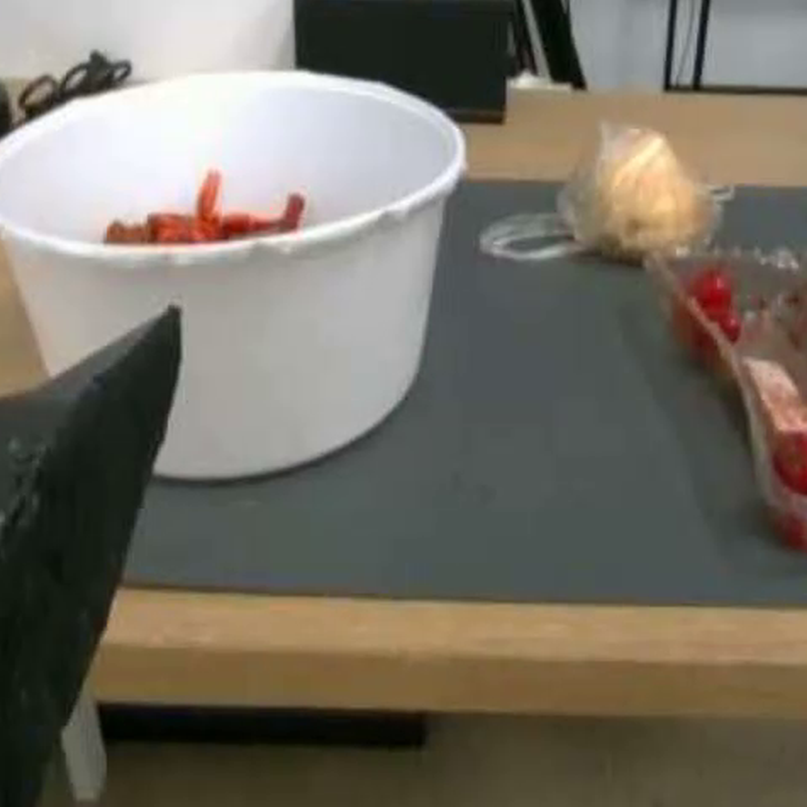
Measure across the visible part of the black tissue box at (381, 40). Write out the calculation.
Physical size: about 19.4 cm
Opposite edges: (296, 35), (509, 49)
Apparent size = sqrt((509 - 296)^2 + (49 - 35)^2) = 213 px
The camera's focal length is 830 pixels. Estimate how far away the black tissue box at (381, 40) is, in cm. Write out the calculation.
Depth = focal length * physical size / apparent size = 830 * 19.4 / 213 = 75.6 cm
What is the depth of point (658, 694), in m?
0.31
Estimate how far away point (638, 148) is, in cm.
53.5
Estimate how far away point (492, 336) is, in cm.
46.6
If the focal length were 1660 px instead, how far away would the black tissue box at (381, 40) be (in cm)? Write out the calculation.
Depth = focal length * physical size / apparent size = 1660 * 19.4 / 213 = 151.2 cm
